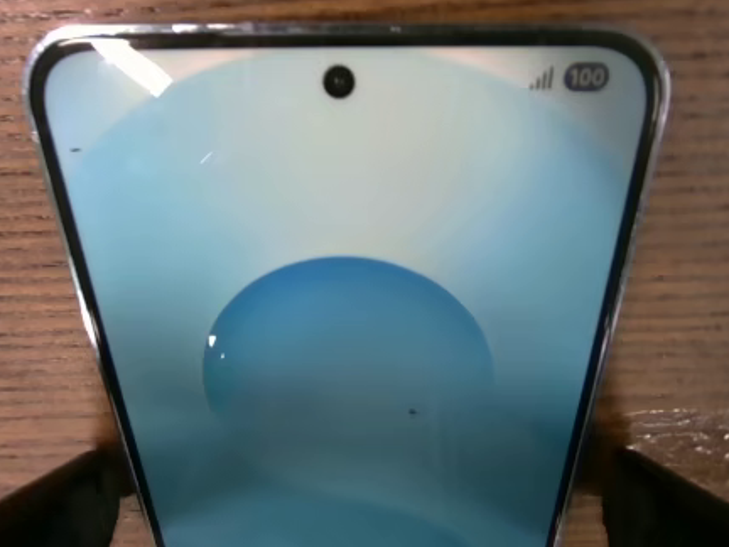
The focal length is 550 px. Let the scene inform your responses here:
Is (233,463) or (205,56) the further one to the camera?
(233,463)

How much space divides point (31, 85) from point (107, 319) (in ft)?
0.104

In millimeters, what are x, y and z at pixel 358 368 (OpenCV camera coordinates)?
(-1, 14, 80)

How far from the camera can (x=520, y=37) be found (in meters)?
0.062

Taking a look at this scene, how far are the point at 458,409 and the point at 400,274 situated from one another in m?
0.025

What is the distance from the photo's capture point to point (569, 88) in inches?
2.50

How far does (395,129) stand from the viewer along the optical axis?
6.5cm

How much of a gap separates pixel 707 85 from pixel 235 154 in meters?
0.059

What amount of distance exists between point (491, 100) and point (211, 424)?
0.205 feet

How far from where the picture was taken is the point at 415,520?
94mm

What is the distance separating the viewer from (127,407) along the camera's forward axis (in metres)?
0.085

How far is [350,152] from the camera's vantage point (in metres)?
0.066

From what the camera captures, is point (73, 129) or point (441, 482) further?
point (441, 482)

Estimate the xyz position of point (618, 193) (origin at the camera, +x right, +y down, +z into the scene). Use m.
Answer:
(0.032, -0.010, 0.069)

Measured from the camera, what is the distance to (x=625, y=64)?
64 mm

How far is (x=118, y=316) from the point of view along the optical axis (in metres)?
0.077

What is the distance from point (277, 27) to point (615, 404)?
77 millimetres

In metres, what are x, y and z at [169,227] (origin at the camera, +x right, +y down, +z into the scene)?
(-0.025, -0.006, 0.071)

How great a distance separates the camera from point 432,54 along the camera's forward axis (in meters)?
0.061

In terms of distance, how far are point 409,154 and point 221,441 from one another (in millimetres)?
54

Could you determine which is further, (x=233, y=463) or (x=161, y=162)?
(x=233, y=463)
